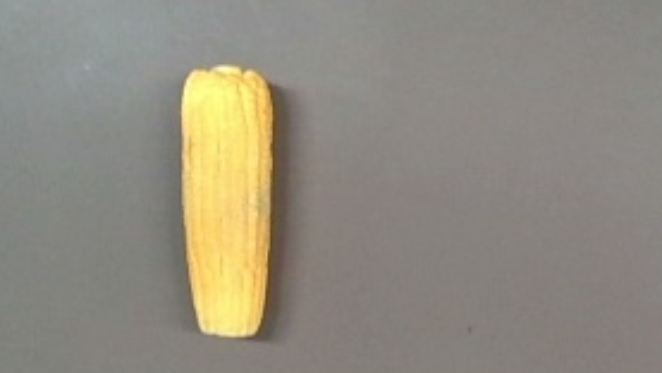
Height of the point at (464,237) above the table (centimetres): 0.0
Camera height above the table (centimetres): 56.8
